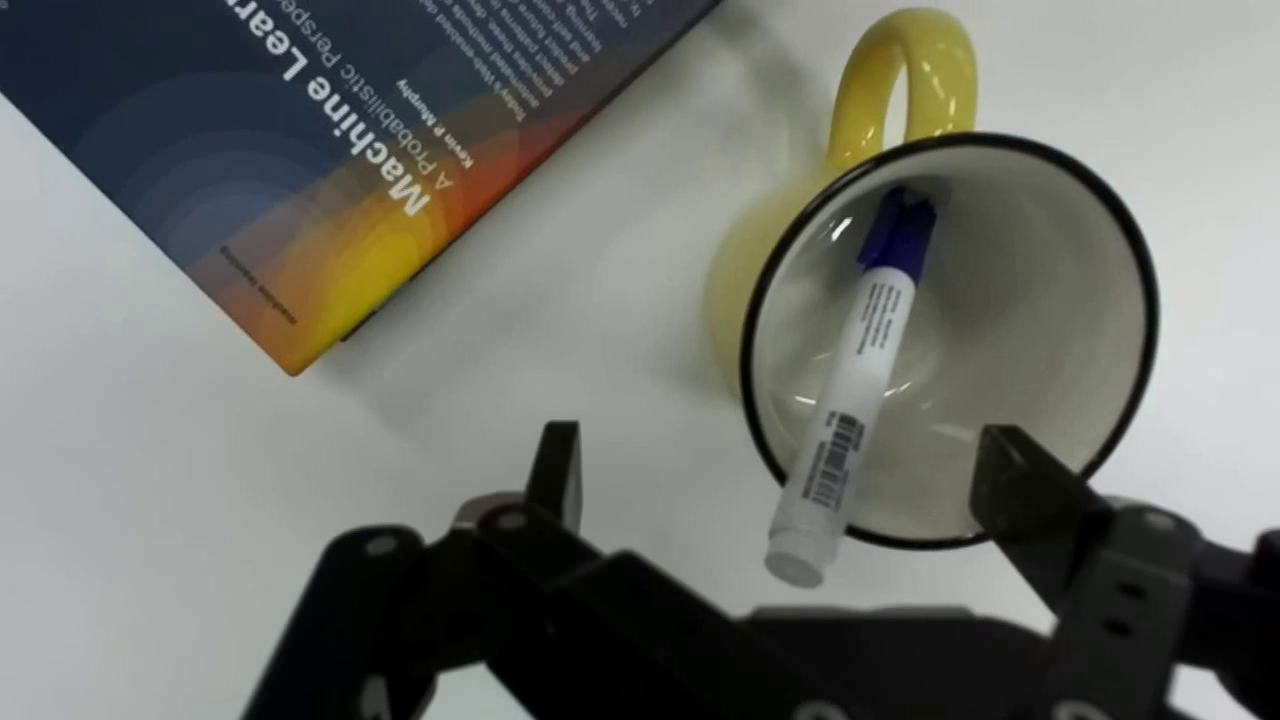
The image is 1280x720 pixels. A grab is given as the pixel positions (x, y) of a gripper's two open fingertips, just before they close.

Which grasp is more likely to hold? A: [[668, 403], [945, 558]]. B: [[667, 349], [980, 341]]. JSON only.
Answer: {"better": "B", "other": "off_balance"}

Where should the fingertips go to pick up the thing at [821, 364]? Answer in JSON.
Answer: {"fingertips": [[647, 522], [977, 445]]}

